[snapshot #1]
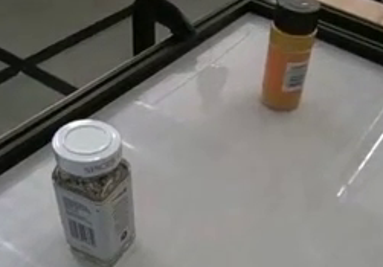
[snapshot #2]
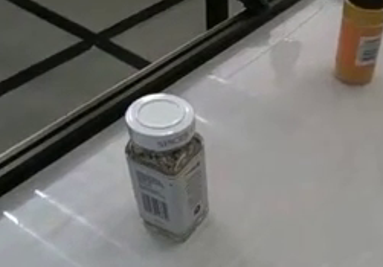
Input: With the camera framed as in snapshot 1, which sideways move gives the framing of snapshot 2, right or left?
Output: Left.
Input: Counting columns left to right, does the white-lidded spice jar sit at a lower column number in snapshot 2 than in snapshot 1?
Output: No.
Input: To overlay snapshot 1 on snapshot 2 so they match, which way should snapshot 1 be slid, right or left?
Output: Right.
